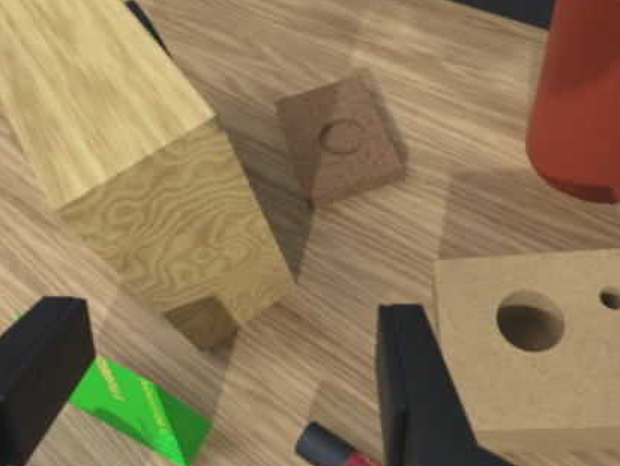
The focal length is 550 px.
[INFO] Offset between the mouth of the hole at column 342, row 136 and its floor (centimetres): 0.4
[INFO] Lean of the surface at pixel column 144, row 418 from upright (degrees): 18
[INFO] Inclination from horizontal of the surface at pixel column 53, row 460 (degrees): 0
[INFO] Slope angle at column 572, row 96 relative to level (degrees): 90
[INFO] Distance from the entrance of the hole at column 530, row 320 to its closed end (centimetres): 2.9
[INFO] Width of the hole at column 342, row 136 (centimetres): 2.6
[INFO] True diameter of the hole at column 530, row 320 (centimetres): 2.3
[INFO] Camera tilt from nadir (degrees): 33
